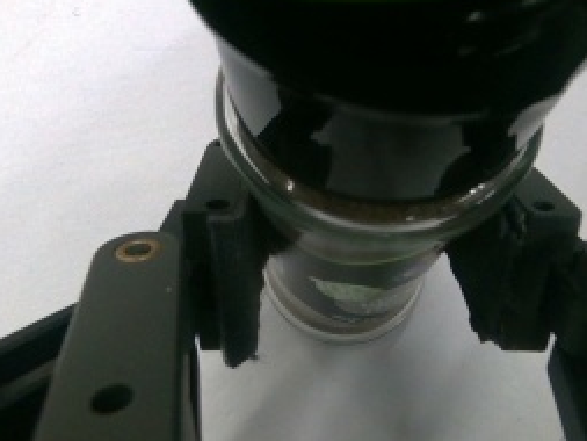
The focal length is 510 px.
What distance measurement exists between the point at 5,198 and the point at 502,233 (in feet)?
0.449

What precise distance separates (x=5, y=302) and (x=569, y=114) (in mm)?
171

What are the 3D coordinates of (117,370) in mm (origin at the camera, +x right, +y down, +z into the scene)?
(-14, 12, 41)

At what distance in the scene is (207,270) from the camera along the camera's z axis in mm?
65

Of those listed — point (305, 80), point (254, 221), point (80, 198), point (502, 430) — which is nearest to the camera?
point (305, 80)

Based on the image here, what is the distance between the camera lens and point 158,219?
0.143m

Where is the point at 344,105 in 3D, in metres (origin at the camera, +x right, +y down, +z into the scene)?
(0.004, -0.008, 0.036)

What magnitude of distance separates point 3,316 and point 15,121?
6.1 centimetres

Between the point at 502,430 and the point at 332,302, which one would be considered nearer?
the point at 332,302

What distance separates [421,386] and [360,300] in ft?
0.173

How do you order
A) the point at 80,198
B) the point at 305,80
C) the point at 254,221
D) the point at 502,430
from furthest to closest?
the point at 80,198 > the point at 502,430 > the point at 254,221 > the point at 305,80

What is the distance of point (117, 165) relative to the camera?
0.151 m

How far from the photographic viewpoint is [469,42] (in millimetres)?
33

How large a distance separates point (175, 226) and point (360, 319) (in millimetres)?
47

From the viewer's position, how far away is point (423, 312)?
0.427ft

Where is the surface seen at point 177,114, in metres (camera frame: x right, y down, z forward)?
(-0.036, -0.032, 0.158)

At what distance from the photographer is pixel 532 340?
6.7 centimetres

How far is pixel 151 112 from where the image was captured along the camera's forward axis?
6.22 inches

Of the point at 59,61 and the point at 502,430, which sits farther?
the point at 59,61

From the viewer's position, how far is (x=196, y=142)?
15.3 cm

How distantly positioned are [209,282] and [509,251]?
38mm

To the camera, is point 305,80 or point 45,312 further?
point 45,312

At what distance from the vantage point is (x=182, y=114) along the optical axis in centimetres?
15.8
